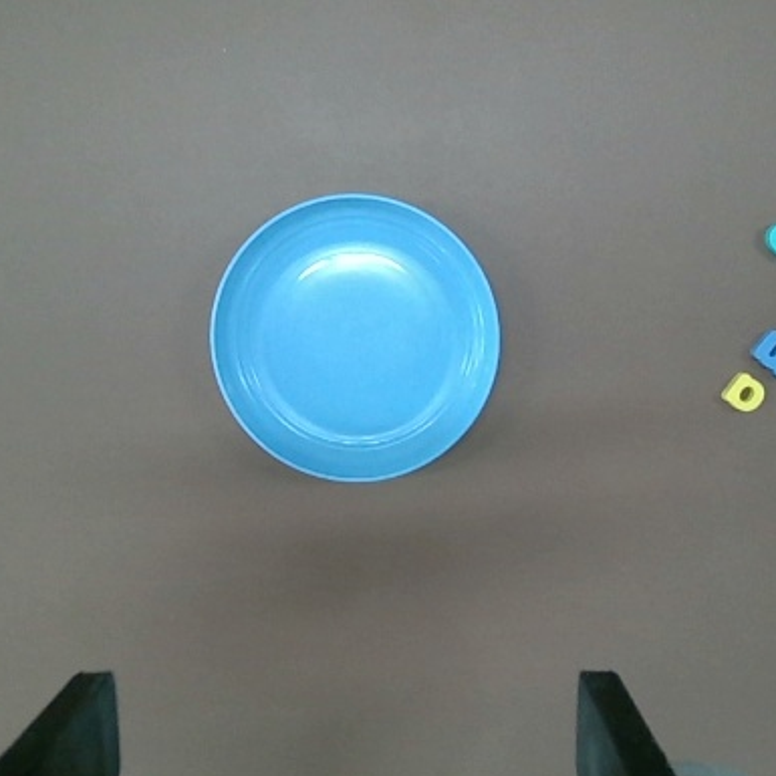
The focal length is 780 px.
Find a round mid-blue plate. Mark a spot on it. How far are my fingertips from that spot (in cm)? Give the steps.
Where the fingertips would meet: pixel (350, 689), depth: about 16.4 cm
Round mid-blue plate: pixel (355, 325), depth: about 55.0 cm
Forward = object depth - fingertip depth = 55.0 - 16.4 = 38.6 cm
Right of the fingertips: about -2.0 cm
Down from the fingertips: about -11.0 cm
Total distance = sqrt(forward^2 + right^2 + down^2) = sqrt(38.6^2 + (-2.0)^2 + (-11.0)^2) = 40.2 cm
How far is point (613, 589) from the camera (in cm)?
59.2
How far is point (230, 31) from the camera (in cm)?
52.5
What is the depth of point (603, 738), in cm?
13.0
